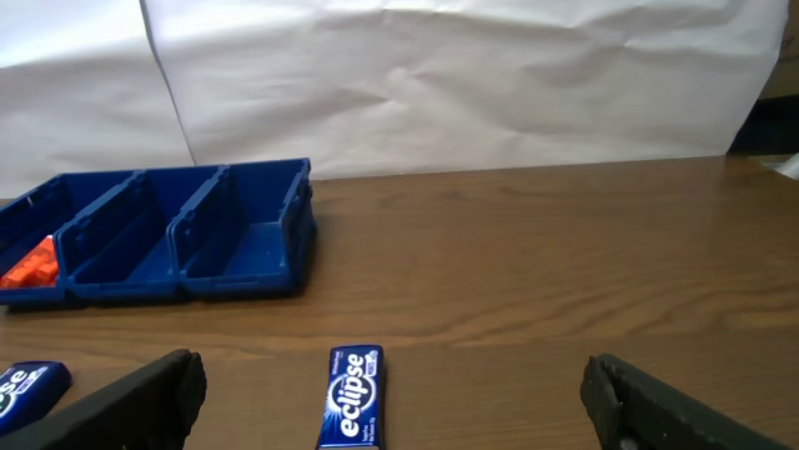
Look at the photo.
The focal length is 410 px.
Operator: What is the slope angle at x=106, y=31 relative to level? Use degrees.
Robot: 85 deg
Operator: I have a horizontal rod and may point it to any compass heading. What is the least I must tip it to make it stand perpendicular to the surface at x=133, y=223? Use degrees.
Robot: 2 deg
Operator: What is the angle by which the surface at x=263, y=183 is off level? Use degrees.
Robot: 89 deg
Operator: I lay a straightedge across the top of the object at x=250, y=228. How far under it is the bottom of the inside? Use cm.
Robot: 7.5cm
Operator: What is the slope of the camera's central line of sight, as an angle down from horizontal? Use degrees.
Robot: 30 deg
